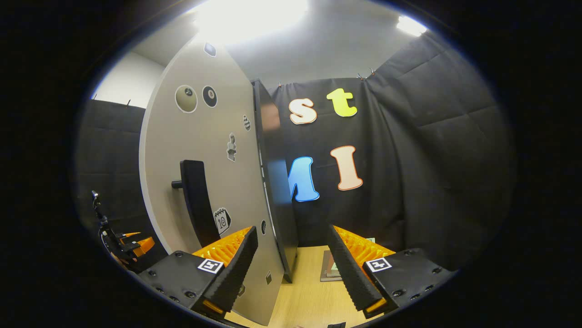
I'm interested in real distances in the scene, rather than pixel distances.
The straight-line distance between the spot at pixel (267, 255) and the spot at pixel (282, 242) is 98 millimeters.
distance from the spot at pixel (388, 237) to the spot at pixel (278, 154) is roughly 885 millimeters
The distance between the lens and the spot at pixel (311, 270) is 511 millimeters.
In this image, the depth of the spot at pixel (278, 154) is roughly 591 millimeters.
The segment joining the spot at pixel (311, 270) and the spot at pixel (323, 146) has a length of 794 millimeters.
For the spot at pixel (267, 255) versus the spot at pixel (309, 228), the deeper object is the spot at pixel (309, 228).
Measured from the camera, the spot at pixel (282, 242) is 412 millimeters away.
